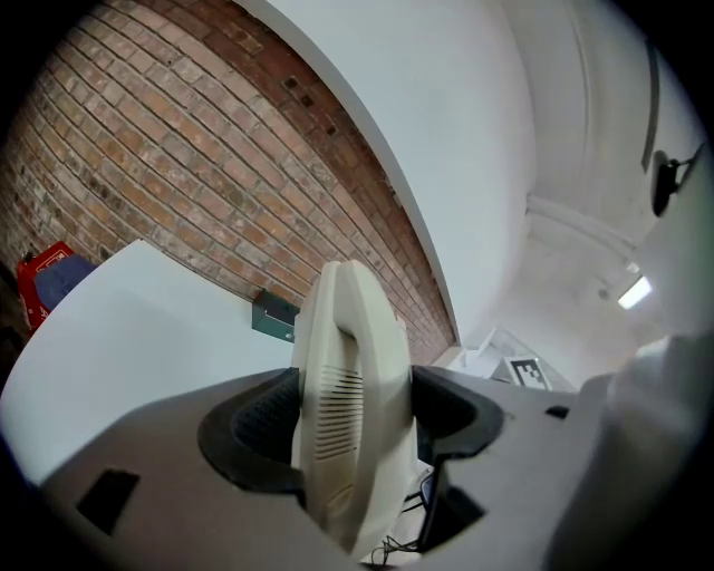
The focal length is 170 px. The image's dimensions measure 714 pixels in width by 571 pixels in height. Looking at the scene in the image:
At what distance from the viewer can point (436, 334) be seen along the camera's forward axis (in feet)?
5.855

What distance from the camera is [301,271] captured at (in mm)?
626

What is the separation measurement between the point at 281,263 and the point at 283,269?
24 mm

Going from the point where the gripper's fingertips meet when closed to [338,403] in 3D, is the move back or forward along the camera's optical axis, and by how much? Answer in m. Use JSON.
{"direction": "back", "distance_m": 0.031}

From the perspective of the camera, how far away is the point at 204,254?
41.9 cm

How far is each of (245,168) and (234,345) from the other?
0.489 metres

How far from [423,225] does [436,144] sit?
1.022 feet

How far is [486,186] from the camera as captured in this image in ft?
2.311

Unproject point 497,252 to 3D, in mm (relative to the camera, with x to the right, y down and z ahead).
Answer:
(1241, -296, 1225)

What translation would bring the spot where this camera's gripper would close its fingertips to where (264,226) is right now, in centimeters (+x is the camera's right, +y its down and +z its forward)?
(-29.9, -24.2, 37.2)

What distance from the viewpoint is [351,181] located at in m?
0.541

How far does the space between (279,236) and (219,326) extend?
329 millimetres

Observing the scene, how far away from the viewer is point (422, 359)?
205.5cm

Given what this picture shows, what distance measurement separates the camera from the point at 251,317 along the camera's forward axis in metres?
0.515

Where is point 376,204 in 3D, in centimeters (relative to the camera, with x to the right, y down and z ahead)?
(8.0, -32.6, 63.3)

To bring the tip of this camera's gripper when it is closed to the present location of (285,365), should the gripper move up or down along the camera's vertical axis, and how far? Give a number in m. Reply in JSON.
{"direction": "down", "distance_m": 0.189}

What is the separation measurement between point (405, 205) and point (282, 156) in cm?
47.2

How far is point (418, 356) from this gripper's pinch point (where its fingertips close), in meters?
2.106

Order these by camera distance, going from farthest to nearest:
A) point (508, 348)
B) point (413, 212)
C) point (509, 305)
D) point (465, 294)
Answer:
point (508, 348)
point (509, 305)
point (465, 294)
point (413, 212)

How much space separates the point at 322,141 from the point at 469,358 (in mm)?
4004

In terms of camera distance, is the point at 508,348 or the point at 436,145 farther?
the point at 508,348

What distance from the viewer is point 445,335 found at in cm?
202.0

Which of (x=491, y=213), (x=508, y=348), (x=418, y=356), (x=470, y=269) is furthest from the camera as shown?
(x=508, y=348)

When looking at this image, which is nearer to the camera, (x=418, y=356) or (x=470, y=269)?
(x=470, y=269)

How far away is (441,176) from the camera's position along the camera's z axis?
532 mm

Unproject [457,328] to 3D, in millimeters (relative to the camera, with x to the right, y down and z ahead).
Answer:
(1117, 469, 1667)

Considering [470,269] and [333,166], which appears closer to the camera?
[333,166]
